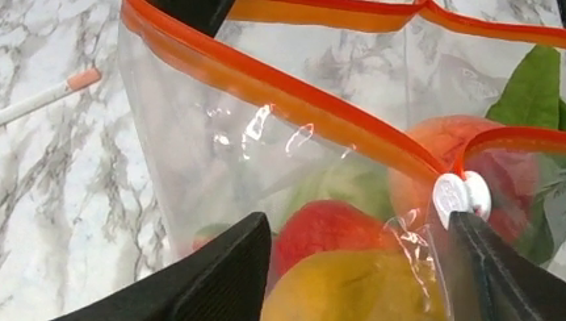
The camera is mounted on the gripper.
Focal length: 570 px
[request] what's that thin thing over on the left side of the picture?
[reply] it's a thin white stick with a pinkish-orange end, lying on the marbled surface.
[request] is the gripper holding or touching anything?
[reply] its fingers are around the front of the bag by the fruit, but it's hard to tell if they're actually gripping it.
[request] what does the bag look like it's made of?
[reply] it looks like it's made of clear plastic.
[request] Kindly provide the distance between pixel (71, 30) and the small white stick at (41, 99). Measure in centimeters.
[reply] Close to 10.7 centimetres.
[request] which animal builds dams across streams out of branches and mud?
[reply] beavers are the ones that build dams like that.
